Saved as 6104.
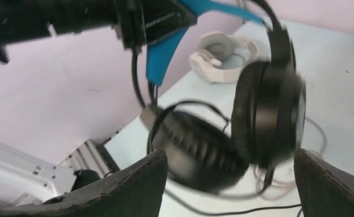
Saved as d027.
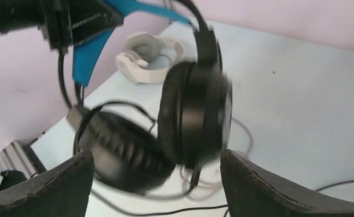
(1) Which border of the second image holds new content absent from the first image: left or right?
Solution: right
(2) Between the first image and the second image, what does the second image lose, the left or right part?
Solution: left
